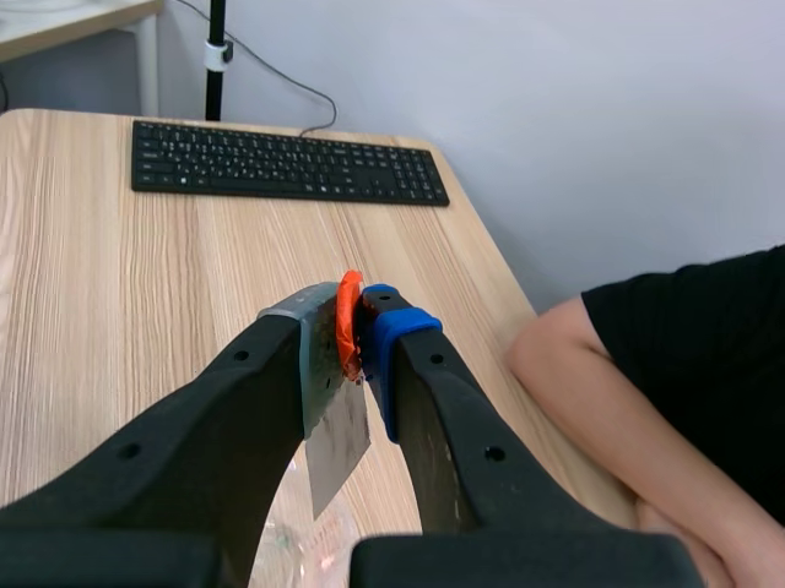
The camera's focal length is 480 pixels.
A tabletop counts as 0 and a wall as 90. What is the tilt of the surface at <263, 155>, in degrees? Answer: 5
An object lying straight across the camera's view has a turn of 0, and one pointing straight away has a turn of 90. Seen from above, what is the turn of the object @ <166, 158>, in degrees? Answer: 16
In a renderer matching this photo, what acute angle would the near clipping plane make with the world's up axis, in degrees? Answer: 48
